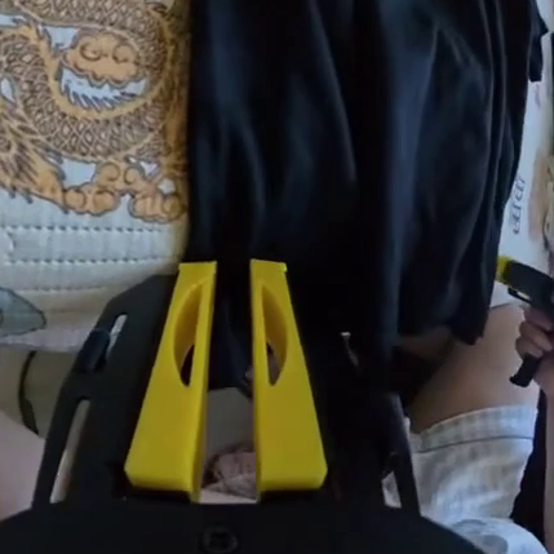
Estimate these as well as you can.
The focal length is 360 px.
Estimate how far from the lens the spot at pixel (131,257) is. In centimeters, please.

14.9 cm

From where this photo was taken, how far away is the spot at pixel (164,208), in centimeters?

14.9 cm

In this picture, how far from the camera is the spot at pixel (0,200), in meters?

0.104 m

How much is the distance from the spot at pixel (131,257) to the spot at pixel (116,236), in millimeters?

12 mm

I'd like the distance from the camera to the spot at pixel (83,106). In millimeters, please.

115 mm

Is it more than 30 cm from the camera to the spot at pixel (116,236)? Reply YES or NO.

NO

